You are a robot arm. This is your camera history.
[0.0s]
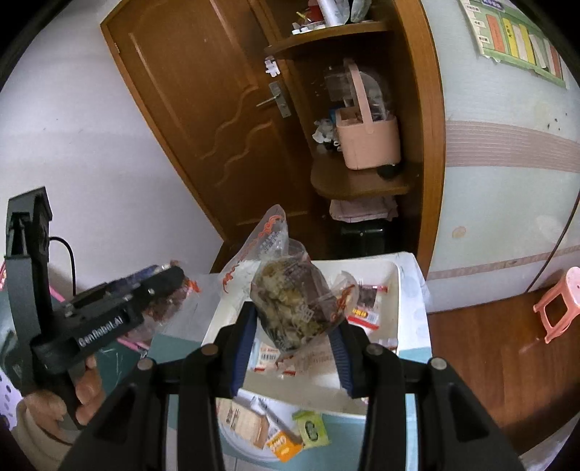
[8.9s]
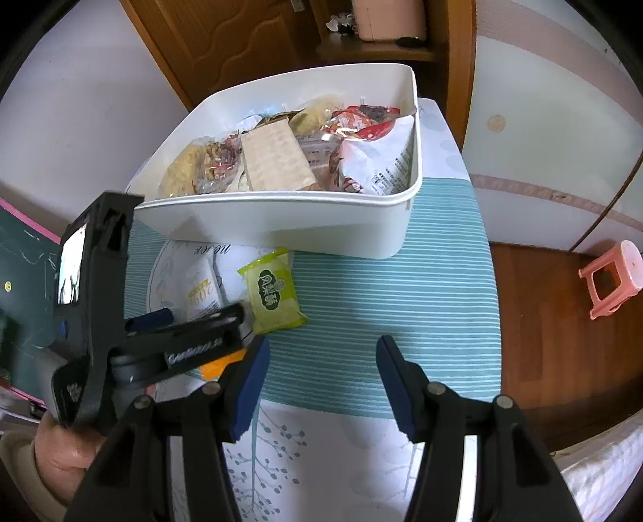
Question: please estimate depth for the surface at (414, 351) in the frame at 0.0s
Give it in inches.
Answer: 11.7

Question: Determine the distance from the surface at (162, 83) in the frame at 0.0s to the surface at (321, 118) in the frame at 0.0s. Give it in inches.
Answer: 35.4

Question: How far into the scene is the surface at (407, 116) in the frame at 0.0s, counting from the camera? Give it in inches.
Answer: 15.3

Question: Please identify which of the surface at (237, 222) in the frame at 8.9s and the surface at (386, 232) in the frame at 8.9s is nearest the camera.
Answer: surface at (386, 232) in the frame at 8.9s

